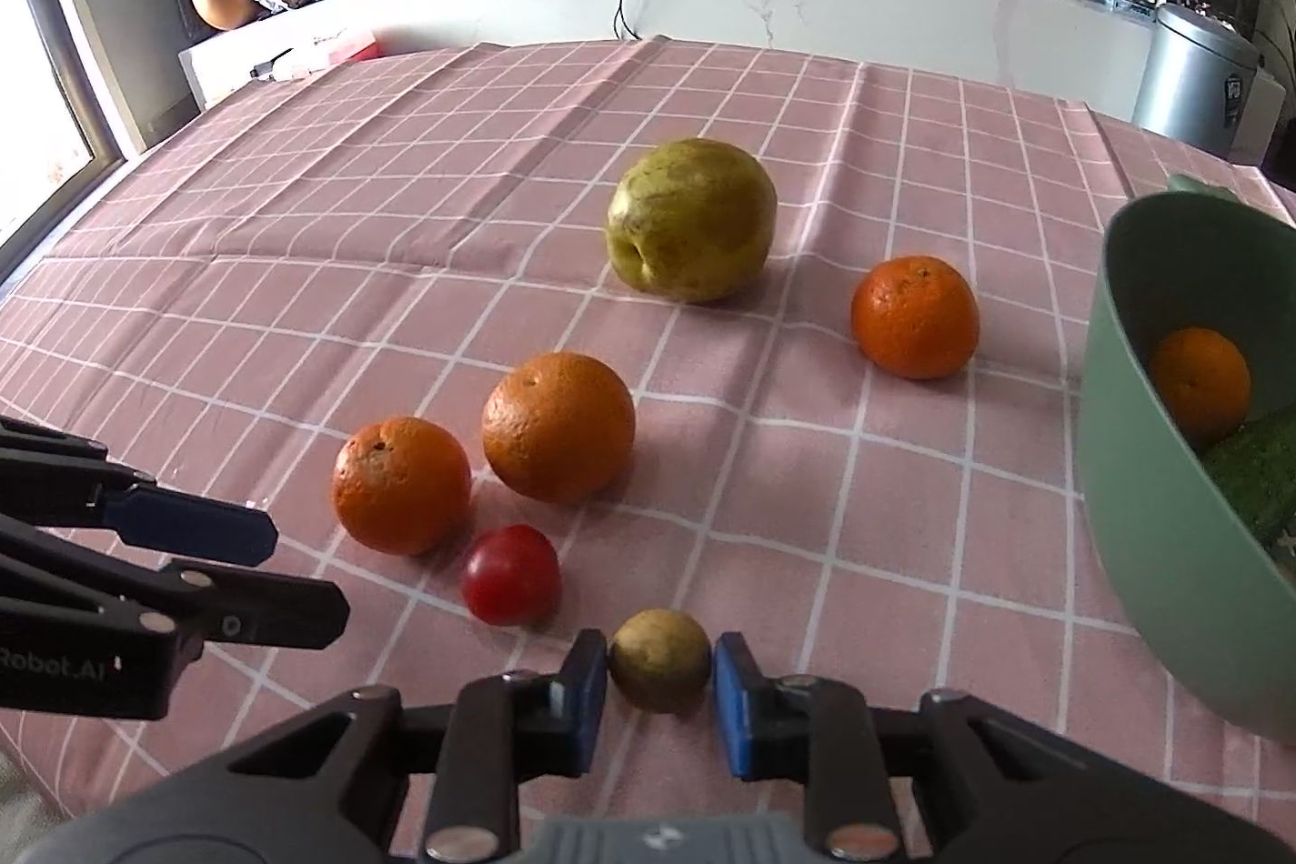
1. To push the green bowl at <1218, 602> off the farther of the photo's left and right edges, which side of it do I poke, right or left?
right
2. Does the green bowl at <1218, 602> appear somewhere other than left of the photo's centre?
yes
